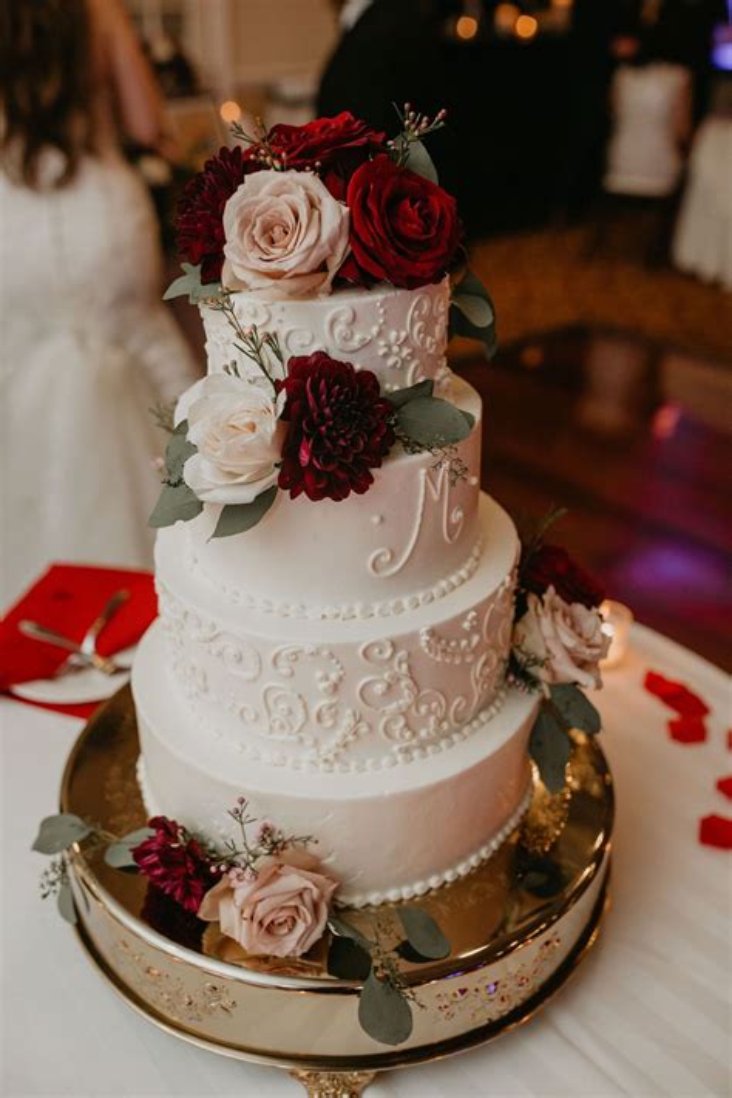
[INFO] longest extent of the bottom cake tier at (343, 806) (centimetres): 28.5
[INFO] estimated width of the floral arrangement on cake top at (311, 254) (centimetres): 21.4
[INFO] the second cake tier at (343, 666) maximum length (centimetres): 24.4
